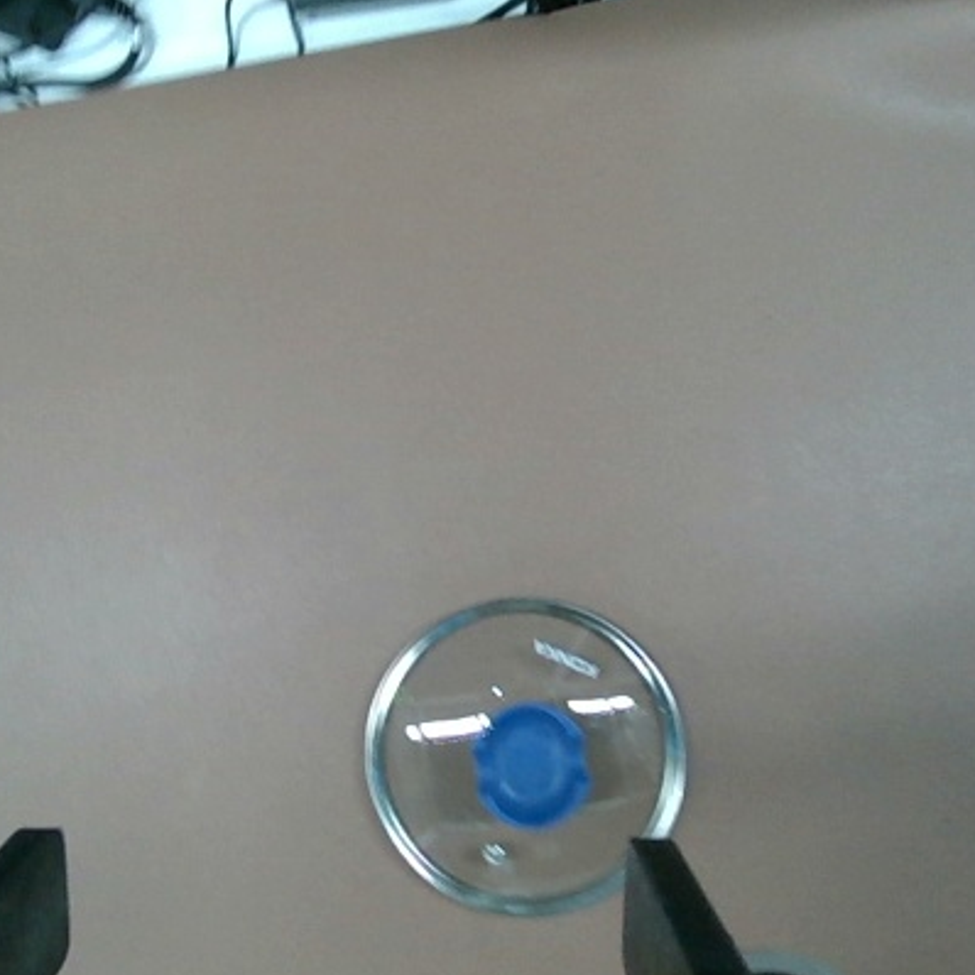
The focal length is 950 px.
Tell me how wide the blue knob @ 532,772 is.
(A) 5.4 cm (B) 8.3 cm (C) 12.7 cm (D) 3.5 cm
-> (A) 5.4 cm
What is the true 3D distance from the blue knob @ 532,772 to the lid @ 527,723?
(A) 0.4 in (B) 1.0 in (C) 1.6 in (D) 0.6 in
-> (B) 1.0 in
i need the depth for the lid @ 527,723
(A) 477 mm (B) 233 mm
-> (A) 477 mm
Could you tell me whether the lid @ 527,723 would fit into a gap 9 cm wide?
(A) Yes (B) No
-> (B) No
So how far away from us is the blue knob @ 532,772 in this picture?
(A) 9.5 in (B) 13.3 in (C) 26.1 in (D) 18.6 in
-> (D) 18.6 in
